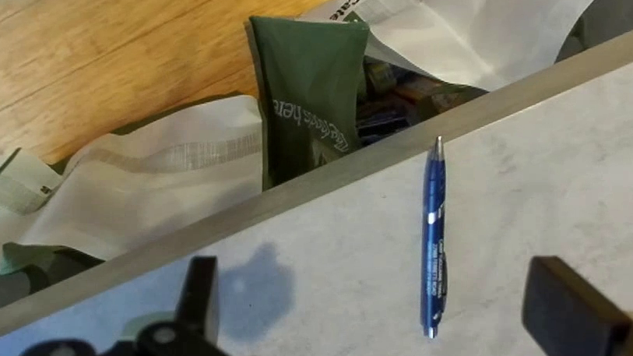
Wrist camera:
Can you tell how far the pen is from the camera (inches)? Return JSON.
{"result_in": 15.6}
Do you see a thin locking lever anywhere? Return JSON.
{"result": false}
